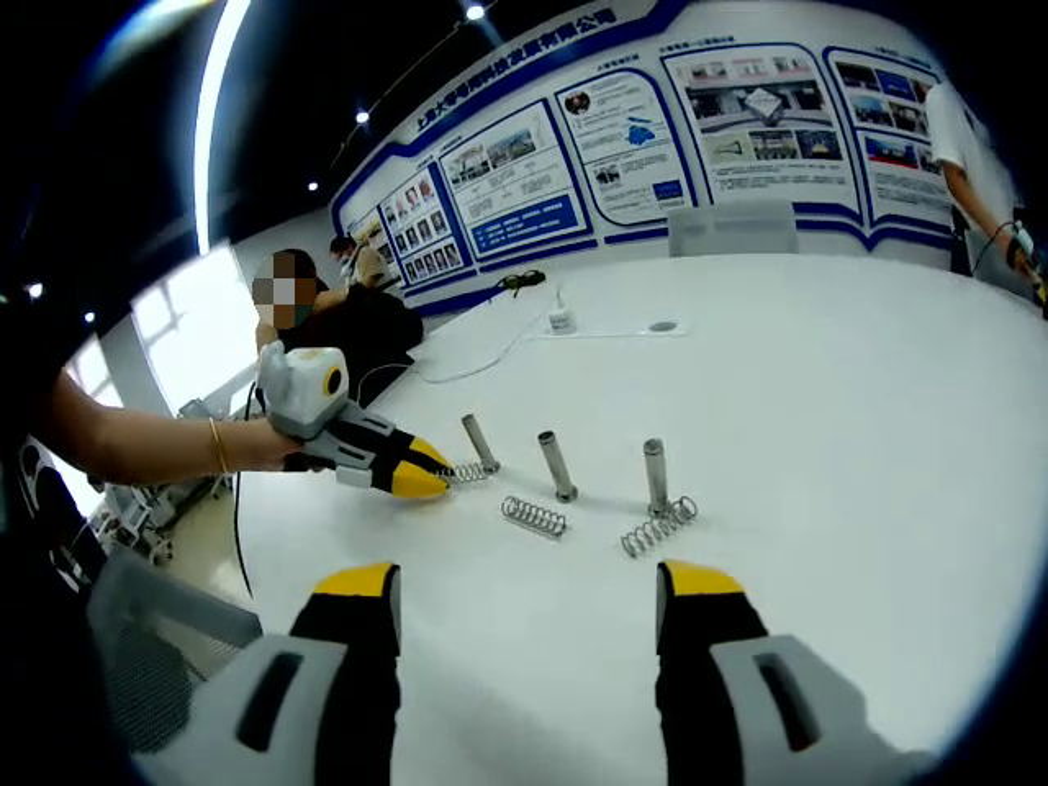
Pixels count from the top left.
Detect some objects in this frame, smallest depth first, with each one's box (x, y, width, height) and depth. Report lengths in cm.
- metal pin: [644, 439, 27, 77]; 18.4 cm
- metal pin: [537, 431, 41, 72]; 24.7 cm
- metal pin: [462, 413, 39, 62]; 30.5 cm
- gray chair: [668, 201, 131, 56]; 75.6 cm
- black sunglasses: [498, 270, 49, 28]; 109.5 cm

